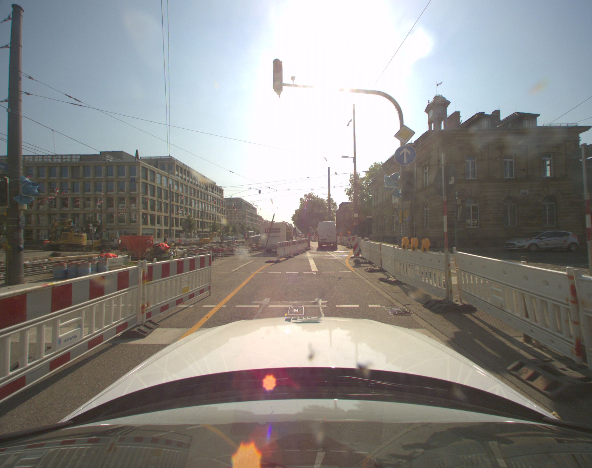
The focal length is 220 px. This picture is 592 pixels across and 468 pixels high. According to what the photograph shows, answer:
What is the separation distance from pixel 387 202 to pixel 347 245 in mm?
13845

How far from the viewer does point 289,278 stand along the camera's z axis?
24.3 feet

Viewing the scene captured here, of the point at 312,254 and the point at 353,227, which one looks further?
the point at 353,227

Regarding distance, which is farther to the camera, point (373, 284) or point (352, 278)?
point (352, 278)

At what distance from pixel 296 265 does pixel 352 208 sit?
55505 mm

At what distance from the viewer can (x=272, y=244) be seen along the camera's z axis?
17.4m

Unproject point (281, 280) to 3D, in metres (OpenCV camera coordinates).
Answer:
(-0.61, 1.54, 7.33)

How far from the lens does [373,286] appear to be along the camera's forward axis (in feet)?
20.7

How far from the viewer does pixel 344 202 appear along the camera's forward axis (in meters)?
74.1

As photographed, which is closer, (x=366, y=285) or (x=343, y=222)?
(x=366, y=285)

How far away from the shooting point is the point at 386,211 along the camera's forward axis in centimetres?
3252

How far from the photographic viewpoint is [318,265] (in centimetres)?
1042

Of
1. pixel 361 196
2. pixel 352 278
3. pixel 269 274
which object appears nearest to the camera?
pixel 352 278

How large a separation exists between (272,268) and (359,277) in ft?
12.9

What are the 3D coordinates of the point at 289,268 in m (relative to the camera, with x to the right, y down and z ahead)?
(-0.45, 1.54, 9.71)

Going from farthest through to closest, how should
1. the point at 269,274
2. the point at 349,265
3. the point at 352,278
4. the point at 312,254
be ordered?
the point at 312,254 → the point at 349,265 → the point at 269,274 → the point at 352,278

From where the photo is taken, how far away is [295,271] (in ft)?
28.9

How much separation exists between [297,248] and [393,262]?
30.8 ft

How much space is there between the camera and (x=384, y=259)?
8.14m

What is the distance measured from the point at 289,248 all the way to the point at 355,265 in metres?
4.82

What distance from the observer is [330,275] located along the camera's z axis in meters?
8.01

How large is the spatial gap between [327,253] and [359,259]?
4.65 m

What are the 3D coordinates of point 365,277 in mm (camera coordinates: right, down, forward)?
(2219, 1483, 7485)
